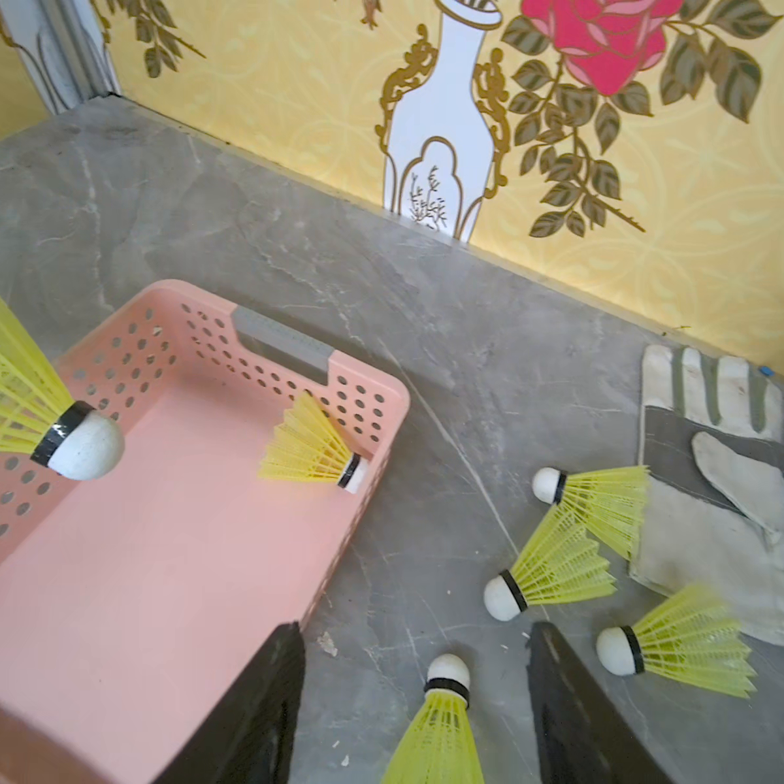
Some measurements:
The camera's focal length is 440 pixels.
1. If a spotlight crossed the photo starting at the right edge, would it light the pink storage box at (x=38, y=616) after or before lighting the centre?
after
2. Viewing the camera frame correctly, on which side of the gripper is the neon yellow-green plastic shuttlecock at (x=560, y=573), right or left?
right
